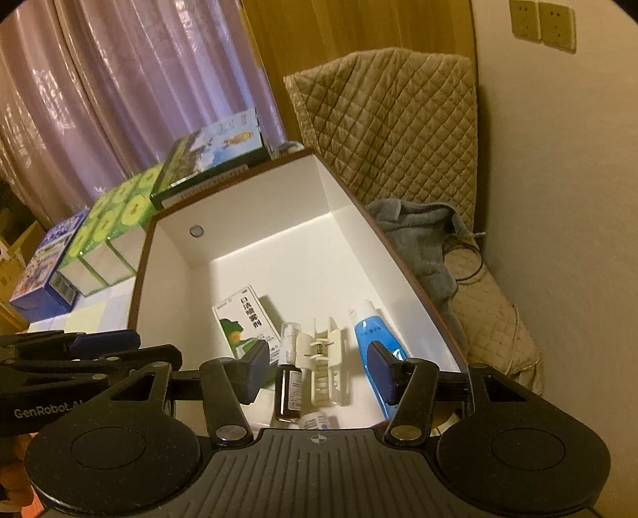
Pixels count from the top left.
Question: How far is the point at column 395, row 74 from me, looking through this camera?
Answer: about 48.6 cm

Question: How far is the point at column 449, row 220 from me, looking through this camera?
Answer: about 68.4 cm

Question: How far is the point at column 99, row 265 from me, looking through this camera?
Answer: about 44.9 cm

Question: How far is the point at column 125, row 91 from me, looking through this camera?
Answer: about 99.6 cm

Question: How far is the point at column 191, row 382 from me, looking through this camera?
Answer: about 8.6 cm

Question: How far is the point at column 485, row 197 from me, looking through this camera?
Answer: about 73.8 cm

